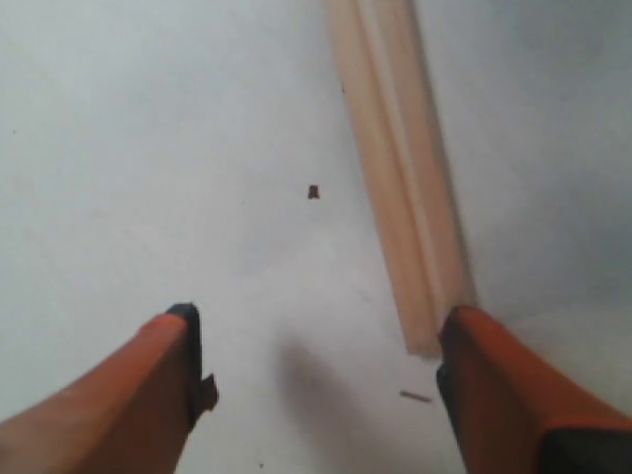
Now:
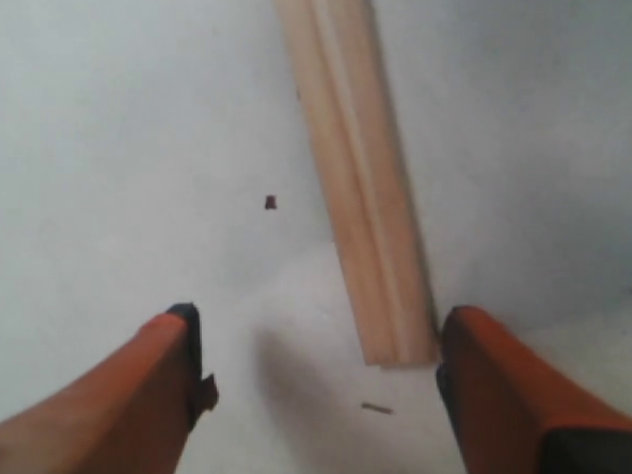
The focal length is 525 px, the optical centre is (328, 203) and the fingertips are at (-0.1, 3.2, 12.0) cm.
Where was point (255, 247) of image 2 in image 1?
[297, 236]
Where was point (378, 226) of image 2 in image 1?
[419, 211]
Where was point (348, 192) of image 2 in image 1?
[390, 179]
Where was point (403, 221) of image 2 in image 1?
[443, 206]
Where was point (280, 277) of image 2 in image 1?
[321, 265]
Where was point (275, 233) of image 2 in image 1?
[318, 222]
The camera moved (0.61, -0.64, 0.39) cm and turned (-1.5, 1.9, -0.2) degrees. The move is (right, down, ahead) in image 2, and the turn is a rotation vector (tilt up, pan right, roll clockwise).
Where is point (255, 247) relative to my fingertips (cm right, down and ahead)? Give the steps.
Match in image 1: (297, 236)
Lens distortion: small
Corrected for the turn = (297, 236) rotated by (1.5, -1.9, 0.2) degrees = (279, 222)
Disparity in y = 222 - 247 = -25 px
Pixels from centre = 222 - 203 = 19 px
Depth = (focal length · move down - pixels from centre · move ahead) / disparity = (525 · (-0.64) - 19 · 0.39) / (-25) = (-336 - 7.41) / (-25) = -343.41 / (-25) = 13.7 cm
Right of the camera = (x - centre x) · depth / focal length = (255 - 328) · 13.7 / 525 = -1.9 cm
Down from the camera = (y - centre y) · depth / focal length = (247 - 203) · 13.7 / 525 = 1.1 cm
Offset = (right, down, depth) - fingertips = (-1.9, 1.1, 13.7) - (-0.1, 3.2, 12.0) = (-1.8, -2.1, 1.7) cm
Between the fingers? no
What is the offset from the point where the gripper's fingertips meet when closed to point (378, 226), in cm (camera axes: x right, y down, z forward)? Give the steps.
Match in image 1: (419, 211)
Lens distortion: small
Corrected for the turn = (419, 211) rotated by (1.5, -1.9, 0.2) degrees = (401, 198)
Disparity in y = 198 - 226 = -28 px
Pixels from centre = 198 - 203 = -5 px
Depth = (focal length · move down - pixels from centre · move ahead) / disparity = (525 · (-0.64) - (-5) · 0.39) / (-28) = (-336 - (-1.95)) / (-28) = -334.05 / (-28) = 11.9 cm
Right of the camera = (x - centre x) · depth / focal length = (378 - 328) · 11.9 / 525 = 1.1 cm
Down from the camera = (y - centre y) · depth / focal length = (226 - 203) · 11.9 / 525 = 0.5 cm
Offset = (right, down, depth) - fingertips = (1.1, 0.5, 11.9) - (-0.1, 3.2, 12.0) = (1.2, -2.7, -0.1) cm
Between the fingers? no
